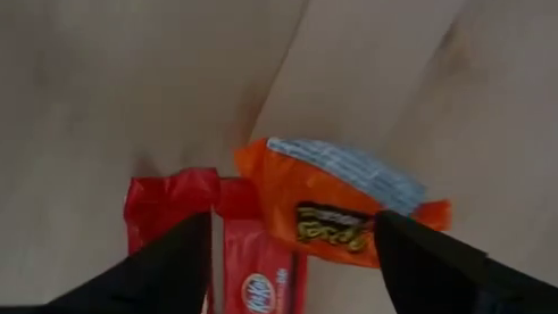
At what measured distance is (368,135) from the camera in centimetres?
13.5

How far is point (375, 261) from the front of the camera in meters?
0.11

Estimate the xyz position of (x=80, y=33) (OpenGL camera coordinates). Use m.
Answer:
(-0.058, 0.036, -0.104)

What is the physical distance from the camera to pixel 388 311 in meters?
0.17

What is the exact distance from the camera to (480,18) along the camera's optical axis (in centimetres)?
12.8

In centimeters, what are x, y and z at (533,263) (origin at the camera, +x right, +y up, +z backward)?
(11.7, -4.9, -17.5)

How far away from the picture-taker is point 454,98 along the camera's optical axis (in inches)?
5.38

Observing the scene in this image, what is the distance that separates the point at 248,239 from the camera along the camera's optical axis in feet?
0.37

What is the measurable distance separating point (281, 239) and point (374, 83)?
6.2 cm

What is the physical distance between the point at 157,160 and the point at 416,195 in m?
0.08

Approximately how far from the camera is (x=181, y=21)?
10.9cm

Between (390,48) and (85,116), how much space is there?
102mm

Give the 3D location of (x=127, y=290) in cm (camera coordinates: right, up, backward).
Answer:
(-2.6, -2.3, -6.1)

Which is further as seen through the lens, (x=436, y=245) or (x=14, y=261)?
(x=14, y=261)

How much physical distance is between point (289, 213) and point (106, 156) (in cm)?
6.4

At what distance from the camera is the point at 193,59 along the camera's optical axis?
114mm

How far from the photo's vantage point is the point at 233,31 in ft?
0.37

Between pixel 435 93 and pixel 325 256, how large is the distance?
72 mm

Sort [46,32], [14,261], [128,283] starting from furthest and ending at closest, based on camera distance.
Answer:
[14,261] → [46,32] → [128,283]

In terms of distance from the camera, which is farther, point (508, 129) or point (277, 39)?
point (508, 129)

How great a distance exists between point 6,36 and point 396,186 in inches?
4.69

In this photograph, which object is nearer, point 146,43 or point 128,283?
point 128,283

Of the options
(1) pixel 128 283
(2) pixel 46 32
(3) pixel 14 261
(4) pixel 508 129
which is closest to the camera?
(1) pixel 128 283
